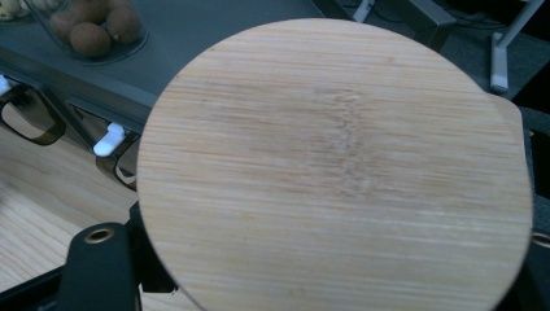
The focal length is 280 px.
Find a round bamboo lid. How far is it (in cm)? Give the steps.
Position in the image: (334, 169)
Edge pixels: (138, 165), (526, 165)
Apparent span = 526 - 138 = 388 px
Actual span ~ 9.0 cm
Distance = focal length * actual span / apparent span = 280 * 9.0 / 388 = 6.5 cm
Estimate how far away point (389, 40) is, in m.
0.08
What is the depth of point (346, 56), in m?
0.07
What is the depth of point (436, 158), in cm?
6.5
